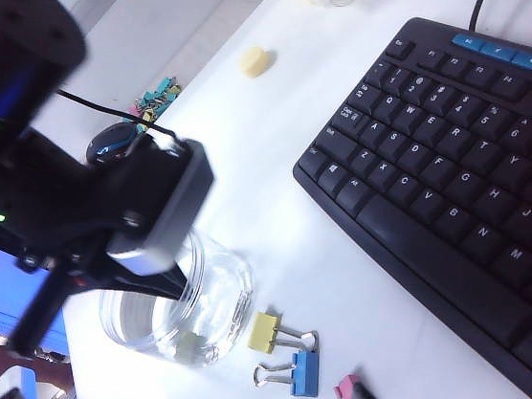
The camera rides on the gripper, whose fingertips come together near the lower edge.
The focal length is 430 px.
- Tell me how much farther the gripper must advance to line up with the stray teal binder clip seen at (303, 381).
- 5 in
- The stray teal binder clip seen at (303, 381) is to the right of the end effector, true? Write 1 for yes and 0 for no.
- 1
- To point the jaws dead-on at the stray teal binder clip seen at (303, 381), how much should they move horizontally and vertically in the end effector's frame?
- right by 2 in; down by 6 in
